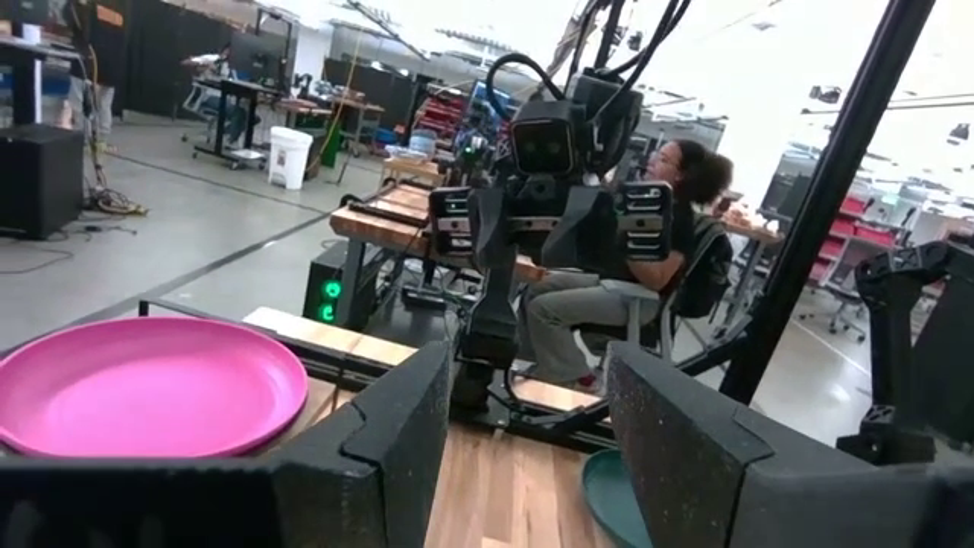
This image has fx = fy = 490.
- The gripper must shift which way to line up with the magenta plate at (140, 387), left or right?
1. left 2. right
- 1.
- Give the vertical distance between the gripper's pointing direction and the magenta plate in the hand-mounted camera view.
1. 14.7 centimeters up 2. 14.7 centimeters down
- 2.
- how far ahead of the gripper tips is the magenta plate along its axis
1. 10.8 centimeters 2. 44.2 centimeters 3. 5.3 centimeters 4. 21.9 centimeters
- 4.
